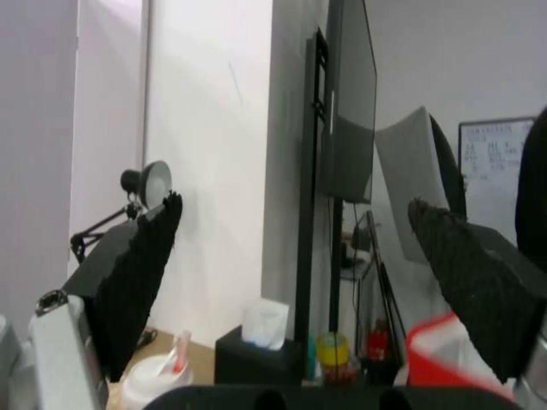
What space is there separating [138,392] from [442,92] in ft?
10.25

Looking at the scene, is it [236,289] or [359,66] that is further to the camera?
[359,66]

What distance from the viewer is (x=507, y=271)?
75mm

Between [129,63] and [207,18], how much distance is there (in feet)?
1.22

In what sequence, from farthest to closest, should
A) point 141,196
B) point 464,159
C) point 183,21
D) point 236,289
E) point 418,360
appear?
point 464,159
point 183,21
point 236,289
point 141,196
point 418,360

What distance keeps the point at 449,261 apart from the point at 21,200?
138.9 cm

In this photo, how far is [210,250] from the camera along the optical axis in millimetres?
943

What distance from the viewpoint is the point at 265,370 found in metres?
0.65

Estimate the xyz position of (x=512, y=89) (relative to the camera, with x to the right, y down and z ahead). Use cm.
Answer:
(212.1, -76.6, 242.8)

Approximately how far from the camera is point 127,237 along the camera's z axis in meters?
0.09

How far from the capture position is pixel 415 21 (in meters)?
2.81

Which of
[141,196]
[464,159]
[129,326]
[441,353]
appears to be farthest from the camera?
[464,159]

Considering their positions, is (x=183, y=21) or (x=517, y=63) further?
(x=517, y=63)

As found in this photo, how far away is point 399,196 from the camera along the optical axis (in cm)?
174.3

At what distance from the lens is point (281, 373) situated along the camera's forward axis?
638 millimetres

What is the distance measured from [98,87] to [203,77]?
523 millimetres

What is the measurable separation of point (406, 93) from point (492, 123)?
832 mm

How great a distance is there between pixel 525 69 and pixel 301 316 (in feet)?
9.27

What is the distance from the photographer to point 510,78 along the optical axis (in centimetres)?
243.7

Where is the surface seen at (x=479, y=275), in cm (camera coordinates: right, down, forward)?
(6.4, 1.7, 8.5)

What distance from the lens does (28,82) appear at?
1.05m

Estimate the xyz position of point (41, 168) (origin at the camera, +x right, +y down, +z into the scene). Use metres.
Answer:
(-0.926, -0.107, 1.094)

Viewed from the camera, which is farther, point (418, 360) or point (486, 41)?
point (486, 41)
